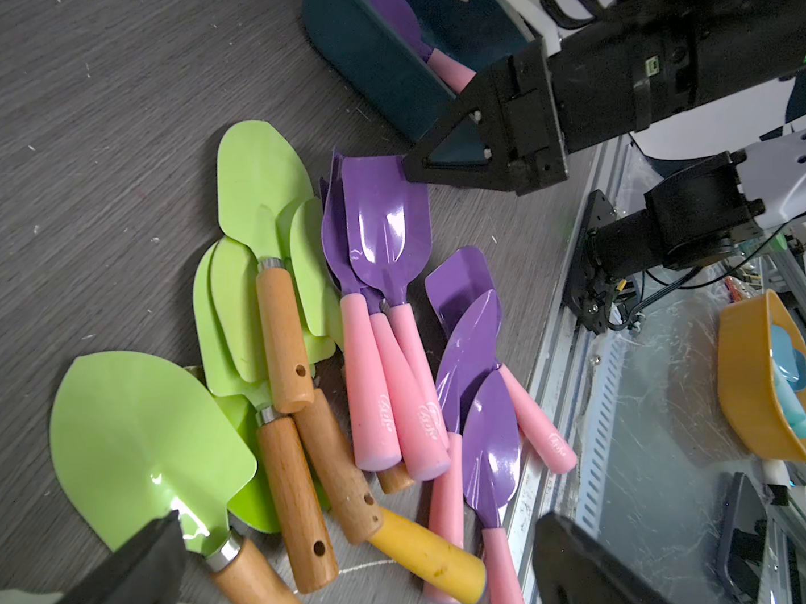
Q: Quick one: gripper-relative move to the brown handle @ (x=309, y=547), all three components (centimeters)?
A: left by 2.0 centimeters, down by 8.3 centimeters, forward by 5.5 centimeters
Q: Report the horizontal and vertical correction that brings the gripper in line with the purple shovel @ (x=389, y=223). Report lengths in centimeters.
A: right by 2.8 centimeters, up by 2.6 centimeters
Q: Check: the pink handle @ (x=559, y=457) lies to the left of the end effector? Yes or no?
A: no
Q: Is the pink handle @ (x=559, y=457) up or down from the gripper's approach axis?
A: down
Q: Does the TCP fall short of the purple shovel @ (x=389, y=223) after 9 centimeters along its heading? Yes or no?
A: yes
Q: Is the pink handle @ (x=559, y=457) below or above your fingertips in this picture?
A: above
